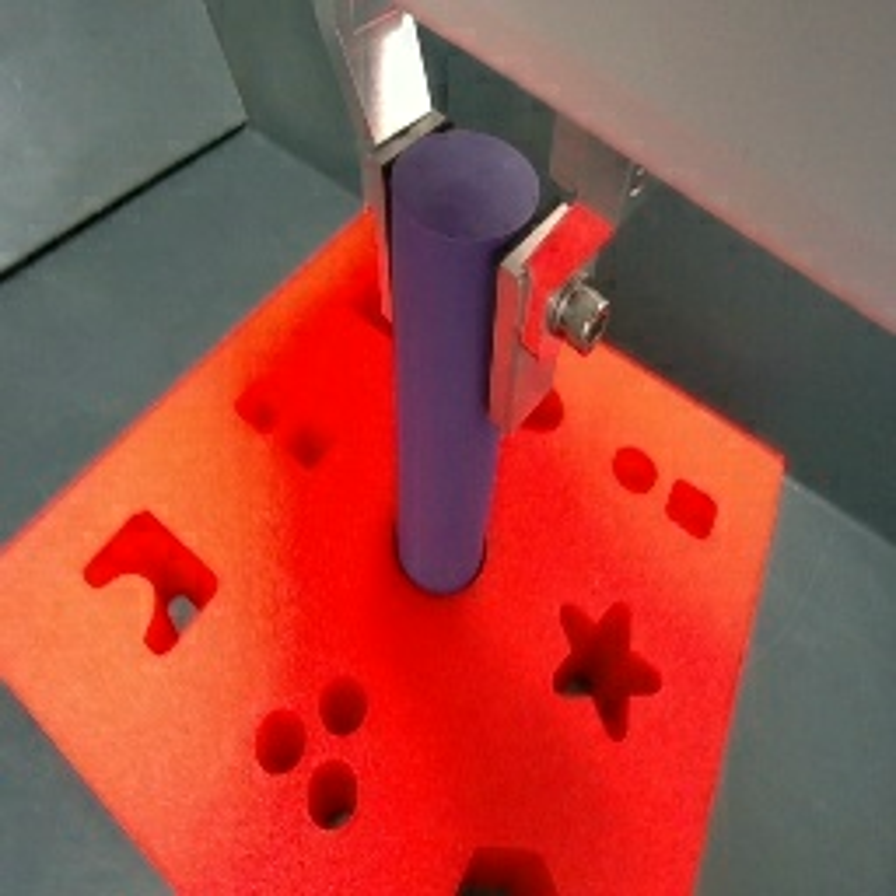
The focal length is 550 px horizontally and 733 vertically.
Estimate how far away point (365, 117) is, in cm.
12.6
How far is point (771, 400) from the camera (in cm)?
29.6
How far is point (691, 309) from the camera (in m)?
0.304
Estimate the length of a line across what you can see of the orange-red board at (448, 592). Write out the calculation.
True span ≈ 25.0 cm
Opposite edges: (55, 507), (739, 656)
Span in the image = √((739 − 55)² + (656 − 507)²) = 700 px
